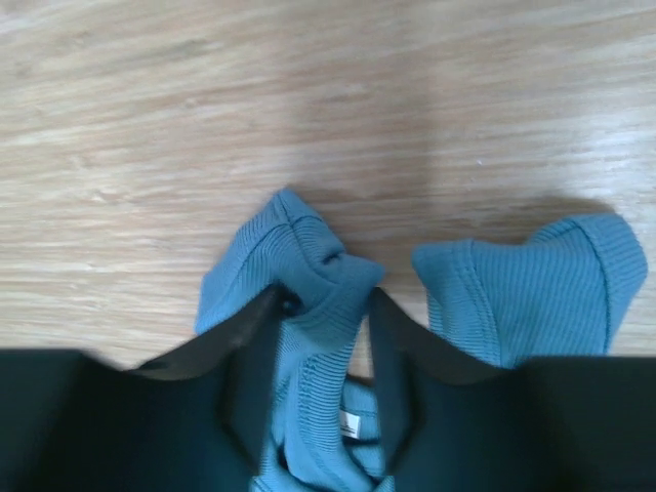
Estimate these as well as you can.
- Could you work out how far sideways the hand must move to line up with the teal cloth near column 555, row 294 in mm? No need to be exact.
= right 67
